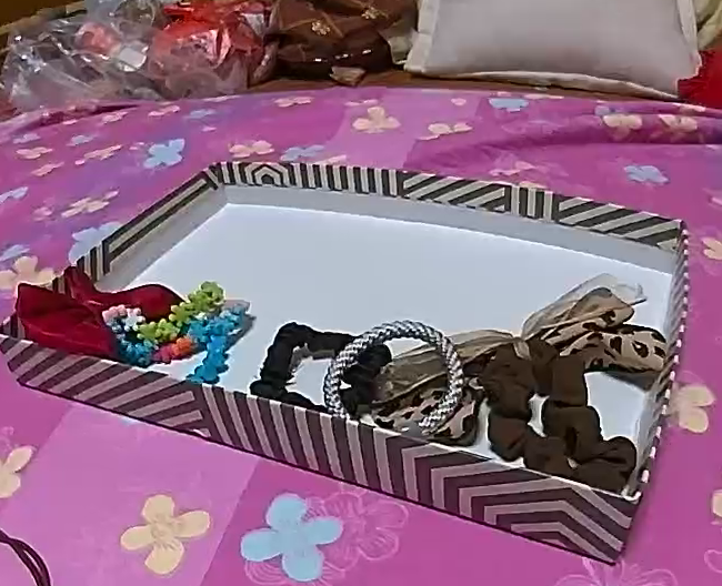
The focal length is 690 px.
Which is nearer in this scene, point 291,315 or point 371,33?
point 291,315

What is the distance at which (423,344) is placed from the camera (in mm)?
318

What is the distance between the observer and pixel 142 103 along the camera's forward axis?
2.898 feet

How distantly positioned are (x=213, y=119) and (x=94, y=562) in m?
0.593

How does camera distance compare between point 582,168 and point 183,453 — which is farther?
point 582,168

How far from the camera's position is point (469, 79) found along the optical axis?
36.49 inches

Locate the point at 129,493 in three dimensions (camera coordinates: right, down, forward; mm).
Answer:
(-101, 85, 276)

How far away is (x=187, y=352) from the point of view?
1.162 feet

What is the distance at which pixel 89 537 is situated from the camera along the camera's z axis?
0.838 feet

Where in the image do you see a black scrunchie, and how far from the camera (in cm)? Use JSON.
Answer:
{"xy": [287, 357], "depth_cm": 32.9}

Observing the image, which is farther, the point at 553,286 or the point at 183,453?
the point at 553,286

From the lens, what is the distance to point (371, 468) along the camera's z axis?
0.255m

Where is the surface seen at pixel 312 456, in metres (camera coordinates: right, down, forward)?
(-0.019, 0.065, 0.268)

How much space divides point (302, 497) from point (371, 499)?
28 millimetres

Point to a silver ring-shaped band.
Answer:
(392,375)

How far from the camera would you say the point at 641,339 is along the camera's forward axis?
301mm

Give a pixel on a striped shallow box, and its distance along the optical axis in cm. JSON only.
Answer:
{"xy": [512, 501], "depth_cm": 23.0}

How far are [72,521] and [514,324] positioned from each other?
237 mm

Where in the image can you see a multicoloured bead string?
[190, 334]

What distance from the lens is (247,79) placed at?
954mm

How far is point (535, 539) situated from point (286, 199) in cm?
32.3
